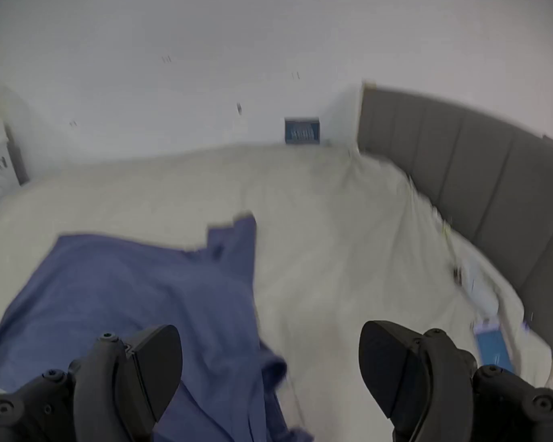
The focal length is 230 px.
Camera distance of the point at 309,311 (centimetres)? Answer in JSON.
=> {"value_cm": 33.4}
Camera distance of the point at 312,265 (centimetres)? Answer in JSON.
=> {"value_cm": 40.8}
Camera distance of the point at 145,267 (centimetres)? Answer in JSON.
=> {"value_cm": 39.2}
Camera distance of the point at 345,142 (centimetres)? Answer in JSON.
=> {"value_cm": 116.1}
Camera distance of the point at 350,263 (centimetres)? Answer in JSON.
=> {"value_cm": 40.7}
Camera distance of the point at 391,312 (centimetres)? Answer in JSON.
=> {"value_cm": 32.0}
